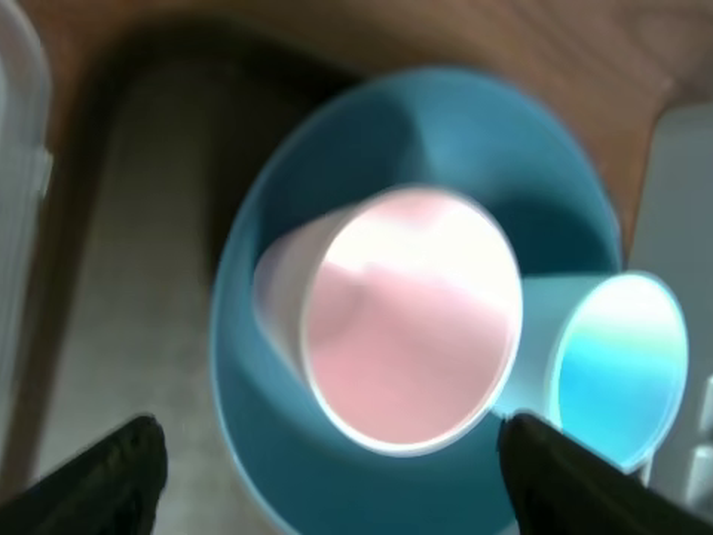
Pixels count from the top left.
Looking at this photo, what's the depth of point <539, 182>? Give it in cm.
Point <539, 182> sits about 23.6 cm away.
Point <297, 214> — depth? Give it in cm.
About 20.8 cm from the camera.
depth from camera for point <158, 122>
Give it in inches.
Maybe 7.2 in.
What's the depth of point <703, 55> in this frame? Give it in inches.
Approximately 13.9 in.
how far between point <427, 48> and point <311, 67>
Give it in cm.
Roughly 6.7 cm in a straight line.
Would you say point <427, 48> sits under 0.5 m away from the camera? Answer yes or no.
Yes.
